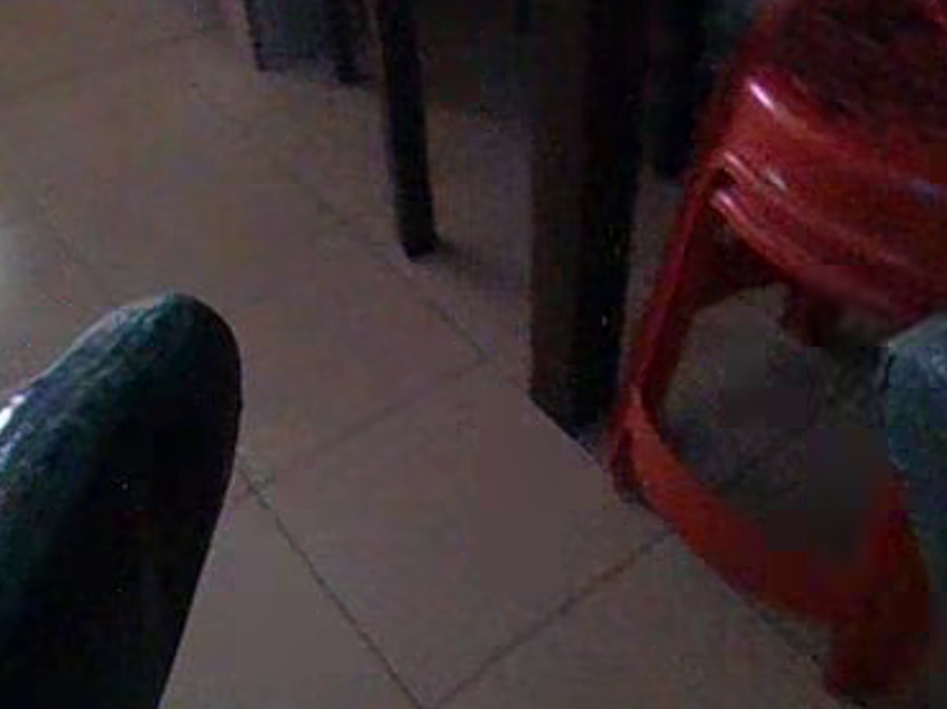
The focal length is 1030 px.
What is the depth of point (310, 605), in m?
0.862
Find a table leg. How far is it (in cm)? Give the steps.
Location: (583, 52)
Opposite edges: (533, 63), (642, 63)
Span in pixels = 642 - 533 = 109 px
True span ≈ 7.8 cm
Depth = focal length * true span / span in pixels = 1030 * 7.8 / 109 = 73.7 cm
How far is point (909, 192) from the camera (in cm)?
56.4
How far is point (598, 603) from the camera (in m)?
0.856
